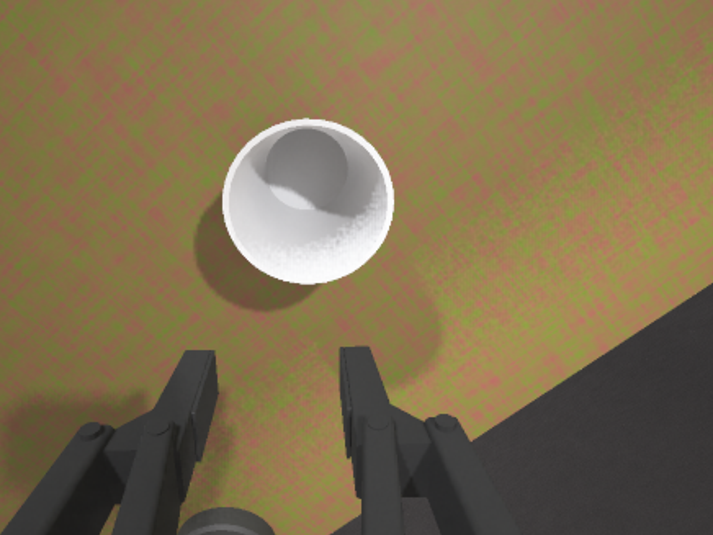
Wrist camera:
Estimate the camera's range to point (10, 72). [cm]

29.0

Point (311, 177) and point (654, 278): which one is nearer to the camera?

point (311, 177)

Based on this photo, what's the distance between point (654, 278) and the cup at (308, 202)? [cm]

26.1

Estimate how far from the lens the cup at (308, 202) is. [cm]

33.9

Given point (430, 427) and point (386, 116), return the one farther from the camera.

point (386, 116)

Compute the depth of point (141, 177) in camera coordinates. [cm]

32.4

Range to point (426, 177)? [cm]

34.5

